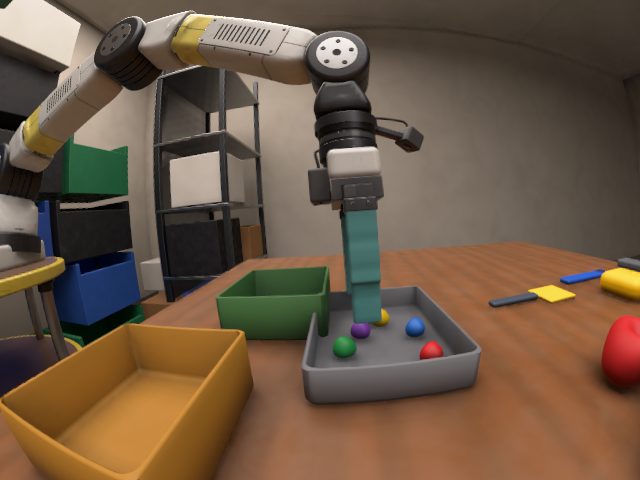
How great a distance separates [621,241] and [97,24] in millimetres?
7732

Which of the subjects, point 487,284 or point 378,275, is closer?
point 378,275

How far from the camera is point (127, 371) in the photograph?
0.210 metres

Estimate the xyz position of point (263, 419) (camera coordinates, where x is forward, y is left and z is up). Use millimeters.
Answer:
(178, 41, -130)

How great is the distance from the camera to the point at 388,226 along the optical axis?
3.042 m

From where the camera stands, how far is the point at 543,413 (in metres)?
0.131

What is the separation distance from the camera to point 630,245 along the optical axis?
9.223 feet

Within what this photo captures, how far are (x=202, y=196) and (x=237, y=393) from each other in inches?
70.51

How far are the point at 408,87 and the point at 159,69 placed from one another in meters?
3.162

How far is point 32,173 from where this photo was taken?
0.376 metres

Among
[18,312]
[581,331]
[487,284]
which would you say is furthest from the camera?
[18,312]

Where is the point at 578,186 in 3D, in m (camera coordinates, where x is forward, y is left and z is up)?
(2.815, -3.623, 0.750)

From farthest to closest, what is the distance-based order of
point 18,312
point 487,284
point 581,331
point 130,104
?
point 130,104 > point 18,312 > point 487,284 > point 581,331

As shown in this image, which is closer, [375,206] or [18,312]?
[375,206]

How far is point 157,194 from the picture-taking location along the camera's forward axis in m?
1.772

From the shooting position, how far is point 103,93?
339 mm

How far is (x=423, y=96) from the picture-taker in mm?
2857

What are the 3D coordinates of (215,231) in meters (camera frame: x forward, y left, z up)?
(1.792, 0.684, 0.056)

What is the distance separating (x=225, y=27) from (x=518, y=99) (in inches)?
155.94

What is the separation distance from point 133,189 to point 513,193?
15.021 feet

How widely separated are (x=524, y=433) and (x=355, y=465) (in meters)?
0.111

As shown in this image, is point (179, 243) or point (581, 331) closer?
point (581, 331)

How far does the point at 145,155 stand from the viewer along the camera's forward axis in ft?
10.199
